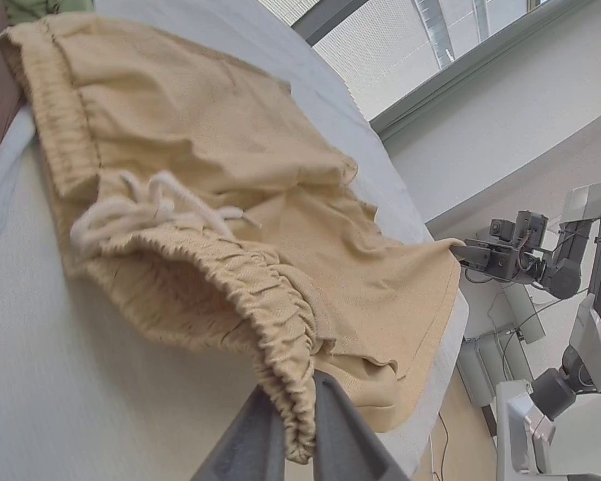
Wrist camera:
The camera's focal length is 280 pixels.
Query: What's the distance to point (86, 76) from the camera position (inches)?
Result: ~5.1 inches
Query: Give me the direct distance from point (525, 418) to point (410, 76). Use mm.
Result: ~2056 millimeters
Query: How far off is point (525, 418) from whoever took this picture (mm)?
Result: ~347 millimeters
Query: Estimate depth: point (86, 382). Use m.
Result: ~0.100 meters
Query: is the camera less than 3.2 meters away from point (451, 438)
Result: yes
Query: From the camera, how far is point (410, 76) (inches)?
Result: ~68.9 inches
